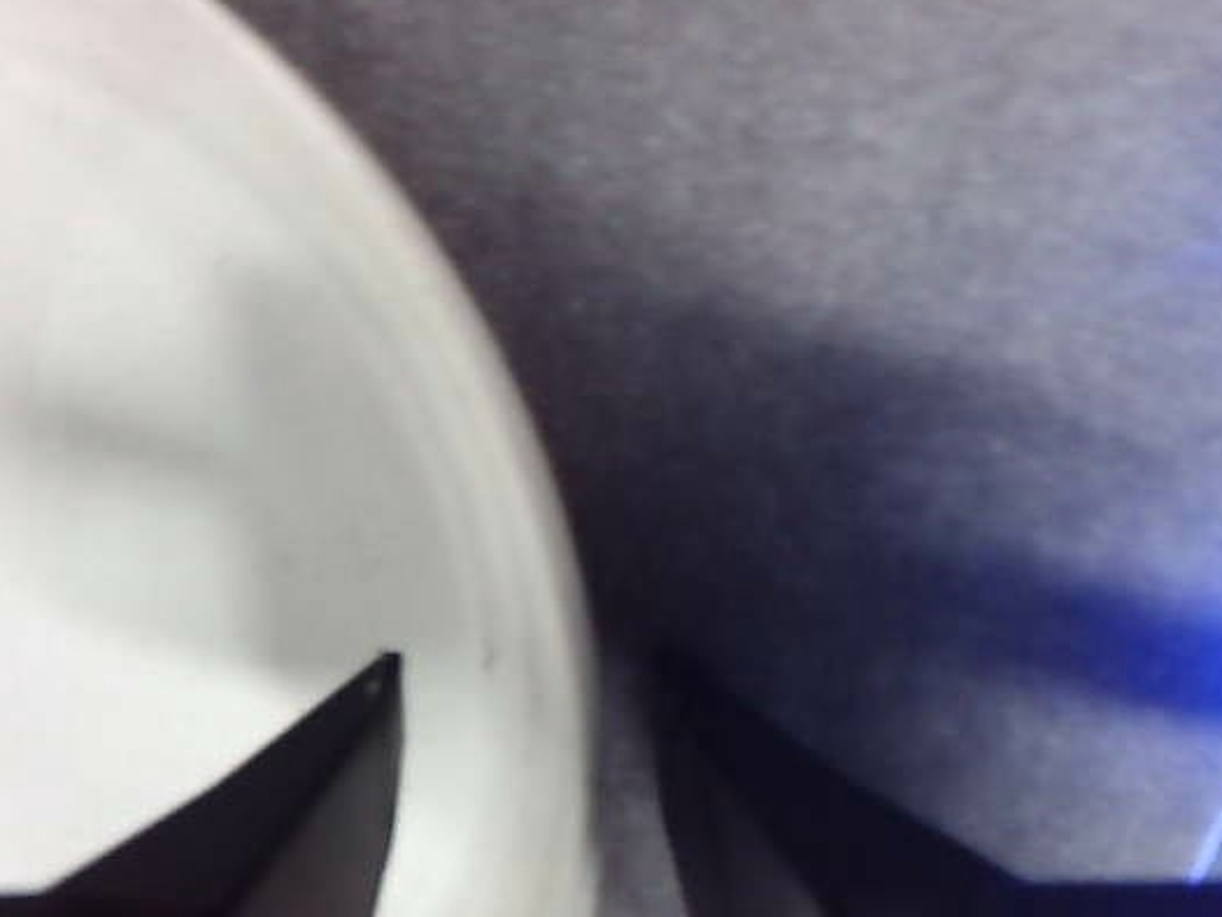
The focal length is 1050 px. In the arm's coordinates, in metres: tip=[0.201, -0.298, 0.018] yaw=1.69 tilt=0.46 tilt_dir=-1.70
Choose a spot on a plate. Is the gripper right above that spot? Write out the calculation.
Plate: at (73, 445)
Spot straight below the gripper: (541, 674)
Error right in the picture ≈ -0.070 m
Error up in the picture ≈ 0.024 m
Picture right, in the arm's axes = (cos(yaw), sin(yaw)) = (cos(1.69), sin(1.69)) = (-0.119, 0.993)
Picture up, in the arm's axes = (-sin(yaw), cos(yaw)) = (-0.993, -0.119)
Move = error right × picture right + error up × picture up = -0.070 × (-0.119, 0.993) + 0.024 × (-0.993, -0.119) = (-0.016, -0.072) m
Goal = tip + move = (0.201, -0.298) + (-0.016, -0.072) = (0.185, -0.370) m
Distance to move = √((-0.016)² + (-0.072)²) = 0.074 m
Lined up (within 0.02 m)? 0.074 ≥ 0.02, so no
